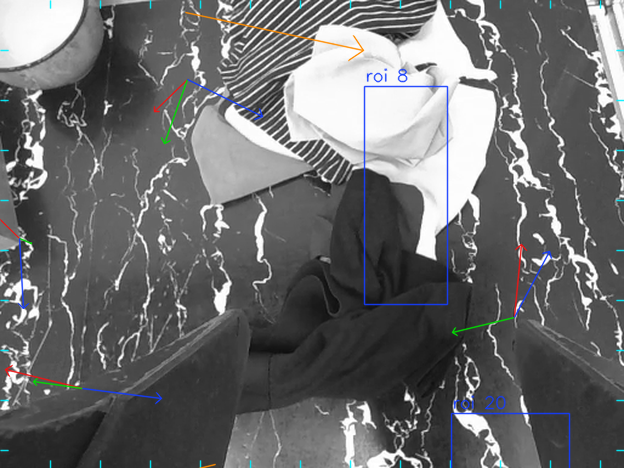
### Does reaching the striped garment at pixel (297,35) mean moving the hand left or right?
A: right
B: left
B

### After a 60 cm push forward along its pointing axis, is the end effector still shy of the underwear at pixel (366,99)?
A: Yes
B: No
B

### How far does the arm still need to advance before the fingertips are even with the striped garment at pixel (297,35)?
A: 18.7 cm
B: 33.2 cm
B

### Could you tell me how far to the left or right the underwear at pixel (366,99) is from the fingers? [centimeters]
Left 0.9 cm

